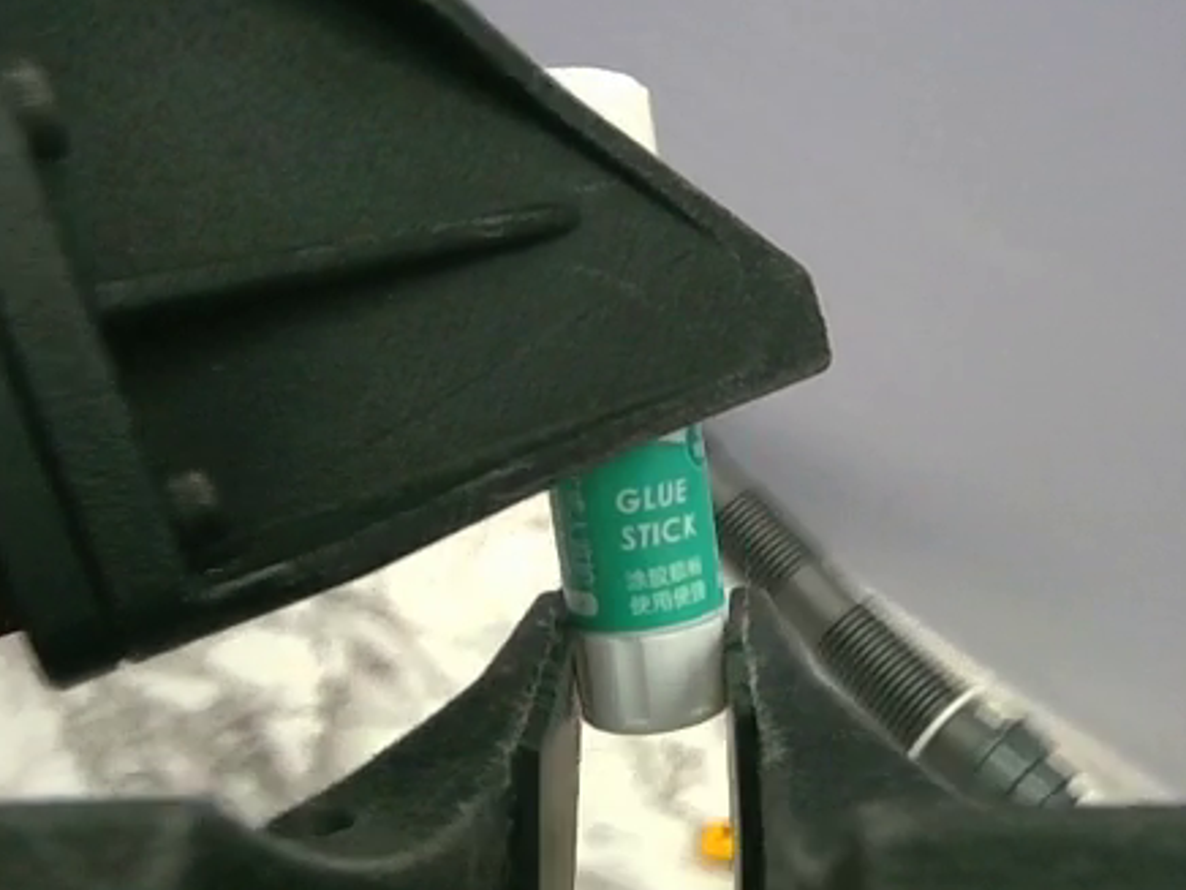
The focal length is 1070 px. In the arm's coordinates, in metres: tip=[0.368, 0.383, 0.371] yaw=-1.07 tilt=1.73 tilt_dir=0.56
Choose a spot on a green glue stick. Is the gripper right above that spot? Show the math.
Green glue stick: pixel (637, 548)
Going straight down, the gripper lands at: (668, 615)
Gap right in the picture ≈ -0.010 m
Gap up in the picture ≈ -0.013 m (measured in the arm's xy plane; from this camera angle, the point appears above the landing spot)
Picture right, in the arm's axes = (cos(yaw), sin(yaw)) = (cos(-1.07), sin(-1.07)) = (0.480, -0.877)
Picture up, in the arm's axes = (-sin(yaw), cos(yaw)) = (0.877, 0.480)
Move = gap right × picture right + gap up × picture up = -0.010 × (0.480, -0.877) + (-0.013) × (0.877, 0.480) = (-0.016, 0.003) m
Goal = tip + move = (0.368, 0.383) + (-0.016, 0.003) = (0.352, 0.386) m
Length of the move = √((-0.016)² + 0.003²) = 0.016 m
Lined up (within 0.02 m)? 0.016 < 0.02, so yes
